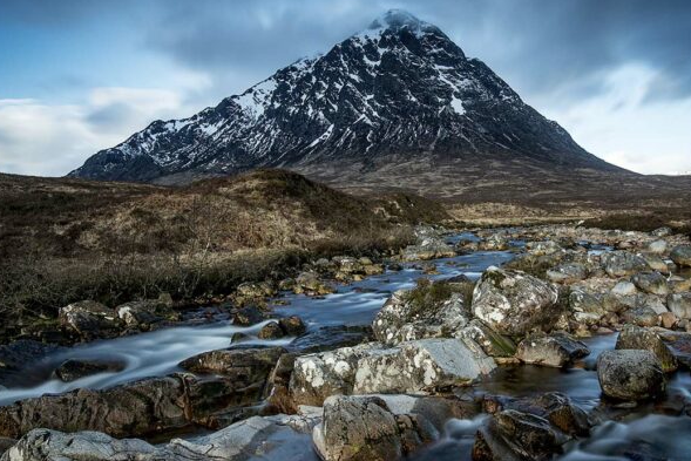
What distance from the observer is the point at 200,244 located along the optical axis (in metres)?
29.3

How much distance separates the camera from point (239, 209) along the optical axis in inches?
1356

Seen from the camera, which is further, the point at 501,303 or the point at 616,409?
the point at 501,303

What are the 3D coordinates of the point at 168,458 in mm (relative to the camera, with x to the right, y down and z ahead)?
(-2649, 3466, 8404)

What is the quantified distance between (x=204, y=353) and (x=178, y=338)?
3215mm

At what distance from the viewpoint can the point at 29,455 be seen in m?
7.50

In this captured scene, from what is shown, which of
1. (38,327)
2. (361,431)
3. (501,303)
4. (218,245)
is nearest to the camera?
(361,431)

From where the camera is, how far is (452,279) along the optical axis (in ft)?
55.7

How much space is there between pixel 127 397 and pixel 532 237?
3634 cm

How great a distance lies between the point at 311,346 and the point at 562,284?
35.7ft

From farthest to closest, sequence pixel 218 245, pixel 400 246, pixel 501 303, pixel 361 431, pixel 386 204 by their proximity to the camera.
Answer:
pixel 386 204 → pixel 400 246 → pixel 218 245 → pixel 501 303 → pixel 361 431

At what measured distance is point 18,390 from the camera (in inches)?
517

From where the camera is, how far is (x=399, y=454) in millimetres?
8901

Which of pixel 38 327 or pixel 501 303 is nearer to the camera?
pixel 501 303

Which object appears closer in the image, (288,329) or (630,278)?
(288,329)

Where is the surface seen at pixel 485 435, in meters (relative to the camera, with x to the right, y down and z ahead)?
(2.43, 3.47, 8.64)

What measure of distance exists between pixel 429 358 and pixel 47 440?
6.95 meters

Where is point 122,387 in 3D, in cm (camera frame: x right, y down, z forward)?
(-455, 323, 1138)

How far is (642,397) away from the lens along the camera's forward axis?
9.91m

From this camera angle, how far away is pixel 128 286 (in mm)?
21686

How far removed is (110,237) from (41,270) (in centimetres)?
702

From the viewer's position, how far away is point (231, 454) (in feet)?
29.5

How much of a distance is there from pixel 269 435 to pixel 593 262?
784 inches
